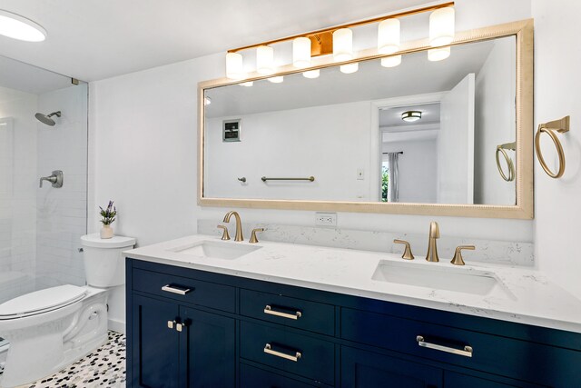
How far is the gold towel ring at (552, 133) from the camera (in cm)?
99.3
